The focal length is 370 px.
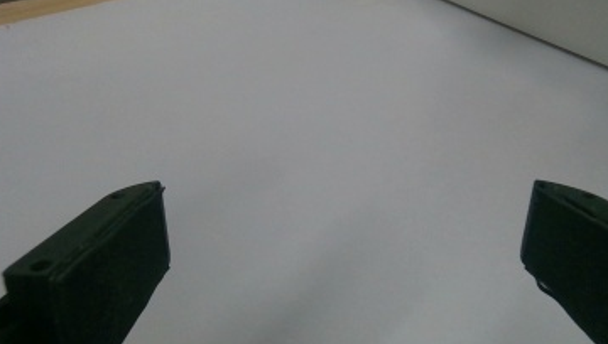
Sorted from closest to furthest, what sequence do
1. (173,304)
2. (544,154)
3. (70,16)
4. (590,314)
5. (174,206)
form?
(590,314)
(173,304)
(174,206)
(544,154)
(70,16)

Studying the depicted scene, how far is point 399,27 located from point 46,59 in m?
0.297

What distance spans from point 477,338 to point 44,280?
15.7 cm

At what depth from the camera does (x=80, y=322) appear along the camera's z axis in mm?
60

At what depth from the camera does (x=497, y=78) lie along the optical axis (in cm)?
29.5

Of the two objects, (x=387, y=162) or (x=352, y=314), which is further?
(x=387, y=162)

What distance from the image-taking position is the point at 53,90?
0.246 m

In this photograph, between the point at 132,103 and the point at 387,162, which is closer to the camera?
the point at 387,162

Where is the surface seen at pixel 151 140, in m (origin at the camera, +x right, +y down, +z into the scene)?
(-0.092, -0.019, 0.219)

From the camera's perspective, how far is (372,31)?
337 millimetres

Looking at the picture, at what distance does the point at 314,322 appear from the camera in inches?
5.97

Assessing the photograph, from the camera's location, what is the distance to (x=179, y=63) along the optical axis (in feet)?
0.916

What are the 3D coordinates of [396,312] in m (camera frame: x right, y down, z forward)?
(0.040, 0.061, 0.157)

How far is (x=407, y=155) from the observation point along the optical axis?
22.5cm

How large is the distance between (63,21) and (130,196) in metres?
0.317

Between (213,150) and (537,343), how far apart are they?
0.608ft

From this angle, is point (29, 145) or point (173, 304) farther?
point (29, 145)

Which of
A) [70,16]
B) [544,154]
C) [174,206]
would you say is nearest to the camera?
[174,206]

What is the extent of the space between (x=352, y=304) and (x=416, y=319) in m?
0.028

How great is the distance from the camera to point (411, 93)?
272 millimetres

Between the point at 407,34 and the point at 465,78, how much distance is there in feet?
0.250

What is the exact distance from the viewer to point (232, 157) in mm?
214

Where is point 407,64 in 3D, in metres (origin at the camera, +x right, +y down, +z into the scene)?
(0.085, -0.088, 0.299)
